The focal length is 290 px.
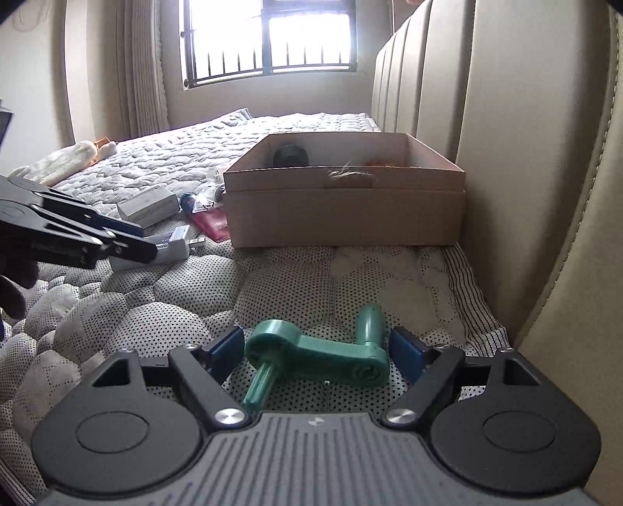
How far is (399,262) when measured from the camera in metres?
0.222

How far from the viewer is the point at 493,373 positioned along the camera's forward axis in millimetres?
70

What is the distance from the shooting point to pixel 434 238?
0.233 metres

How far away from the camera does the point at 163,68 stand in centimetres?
174.8

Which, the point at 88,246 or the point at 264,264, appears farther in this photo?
the point at 264,264

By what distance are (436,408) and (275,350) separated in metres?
0.067

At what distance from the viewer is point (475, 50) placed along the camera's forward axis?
0.180m

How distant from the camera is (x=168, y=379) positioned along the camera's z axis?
78 mm

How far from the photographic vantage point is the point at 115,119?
5.850 feet

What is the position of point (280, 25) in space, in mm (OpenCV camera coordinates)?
(-284, -1781, 1634)

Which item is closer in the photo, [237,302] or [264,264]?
[237,302]

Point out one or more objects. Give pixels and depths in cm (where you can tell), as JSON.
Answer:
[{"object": "open pink cardboard box", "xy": [347, 214], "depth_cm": 22.7}, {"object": "barred window", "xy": [269, 39]}]

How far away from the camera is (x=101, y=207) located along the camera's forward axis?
374 millimetres

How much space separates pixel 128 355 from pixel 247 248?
18.0 cm

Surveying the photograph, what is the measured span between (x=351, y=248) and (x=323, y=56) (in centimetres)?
216.4

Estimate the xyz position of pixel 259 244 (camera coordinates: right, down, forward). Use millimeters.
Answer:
(-50, -14, 246)

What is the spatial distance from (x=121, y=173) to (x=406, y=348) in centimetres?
69.2

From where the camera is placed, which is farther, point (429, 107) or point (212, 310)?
point (429, 107)
